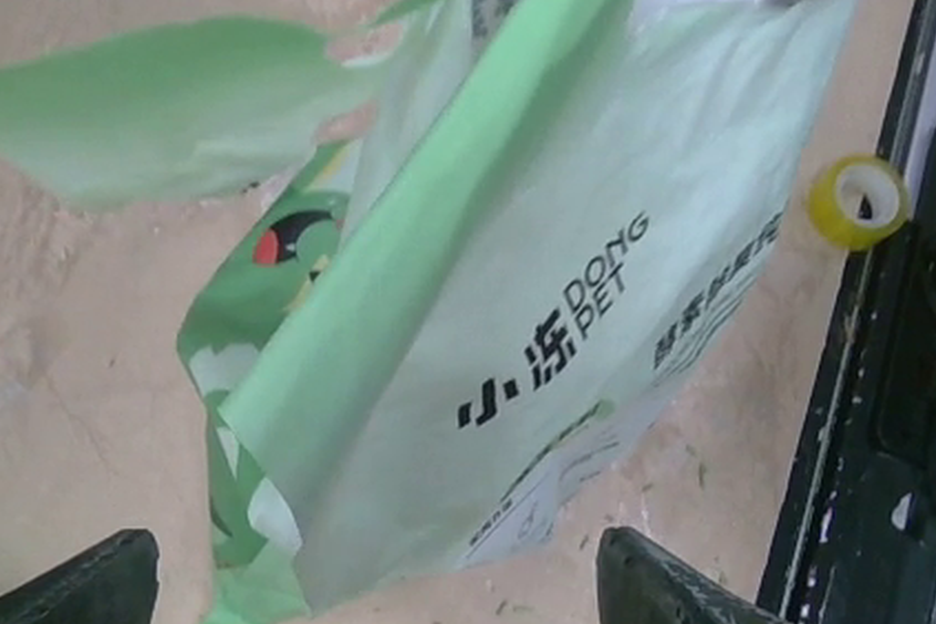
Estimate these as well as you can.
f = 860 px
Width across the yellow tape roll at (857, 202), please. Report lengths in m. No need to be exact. 0.05m
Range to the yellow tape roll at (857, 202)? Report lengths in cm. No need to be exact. 46cm
